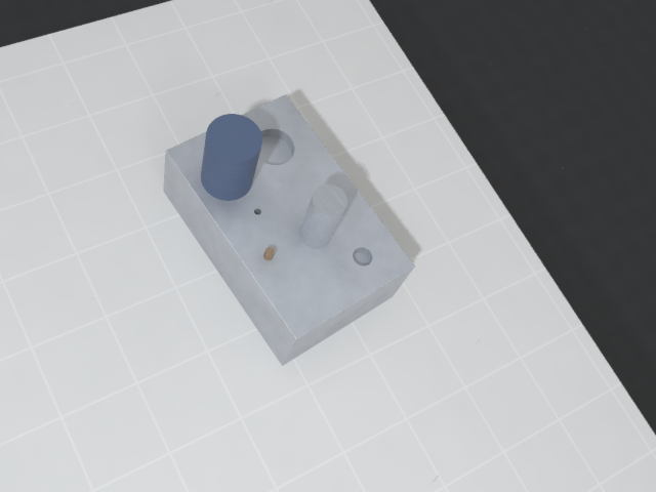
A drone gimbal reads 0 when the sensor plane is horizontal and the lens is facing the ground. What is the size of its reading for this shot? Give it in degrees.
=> 28
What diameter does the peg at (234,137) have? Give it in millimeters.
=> 39
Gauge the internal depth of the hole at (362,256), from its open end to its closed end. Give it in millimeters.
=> 9
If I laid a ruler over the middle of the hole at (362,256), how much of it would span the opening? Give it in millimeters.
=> 15
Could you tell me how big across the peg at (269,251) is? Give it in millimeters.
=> 7
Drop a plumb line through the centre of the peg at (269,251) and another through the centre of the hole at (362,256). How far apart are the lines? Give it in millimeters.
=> 70
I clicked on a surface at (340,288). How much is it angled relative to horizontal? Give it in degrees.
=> 0
